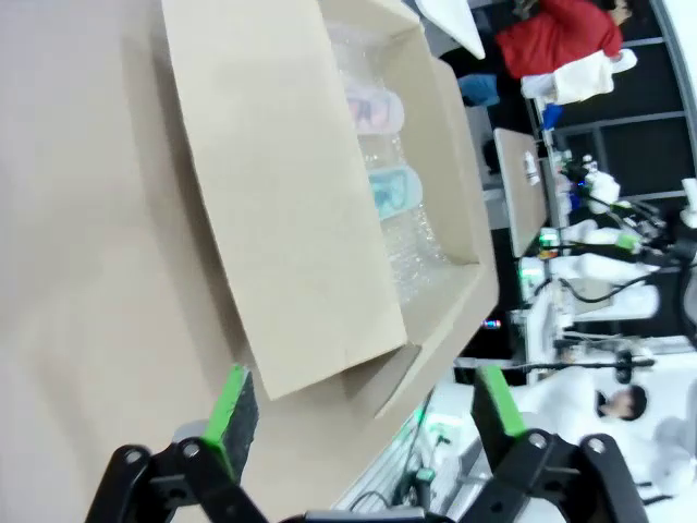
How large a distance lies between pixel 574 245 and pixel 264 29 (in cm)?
268.8

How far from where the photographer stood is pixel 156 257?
26.6cm

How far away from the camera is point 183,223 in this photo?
28.8 cm

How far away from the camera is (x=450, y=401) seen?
895 mm

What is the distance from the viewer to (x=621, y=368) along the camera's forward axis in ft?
4.964

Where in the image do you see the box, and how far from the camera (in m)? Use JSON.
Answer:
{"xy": [295, 218], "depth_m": 0.296}

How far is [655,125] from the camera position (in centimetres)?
321.2

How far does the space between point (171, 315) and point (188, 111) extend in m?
0.151

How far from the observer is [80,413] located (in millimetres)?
204

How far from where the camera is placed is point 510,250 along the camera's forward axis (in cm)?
191.7

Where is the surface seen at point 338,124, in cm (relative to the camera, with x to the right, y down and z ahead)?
(-0.8, -11.3, 30.0)

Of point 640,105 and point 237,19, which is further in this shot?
point 640,105

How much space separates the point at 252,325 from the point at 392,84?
408mm

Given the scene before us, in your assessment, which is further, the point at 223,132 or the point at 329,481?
the point at 329,481

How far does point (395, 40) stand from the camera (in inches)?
19.57

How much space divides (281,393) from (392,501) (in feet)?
2.112

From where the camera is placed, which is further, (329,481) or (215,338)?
(329,481)

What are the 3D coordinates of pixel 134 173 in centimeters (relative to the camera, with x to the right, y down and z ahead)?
(-15.7, -6.9, 25.5)
